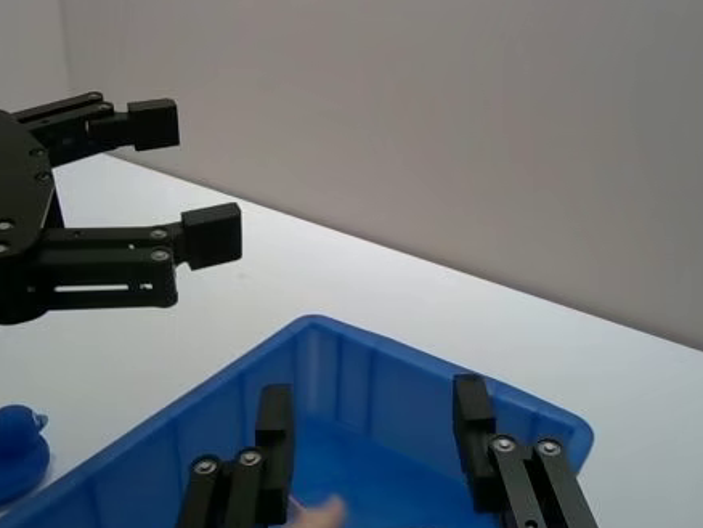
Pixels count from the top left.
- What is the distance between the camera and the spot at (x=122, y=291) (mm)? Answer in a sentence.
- Along the camera's viewing axis, the spot at (x=122, y=291) is 186 millimeters out.
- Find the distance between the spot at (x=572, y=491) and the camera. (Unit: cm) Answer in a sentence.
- In this image, the depth of the spot at (x=572, y=491) is roughly 13.5 centimeters.
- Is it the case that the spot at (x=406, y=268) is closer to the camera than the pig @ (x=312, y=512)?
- No.
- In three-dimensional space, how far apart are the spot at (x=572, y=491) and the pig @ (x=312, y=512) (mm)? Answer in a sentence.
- The estimated distance from the pig @ (x=312, y=512) to the spot at (x=572, y=491) is 231 millimeters.
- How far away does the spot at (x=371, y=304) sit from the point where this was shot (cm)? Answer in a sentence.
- From the lens, the spot at (x=371, y=304) is about 53.5 centimeters away.
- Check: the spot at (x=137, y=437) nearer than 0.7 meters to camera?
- Yes.
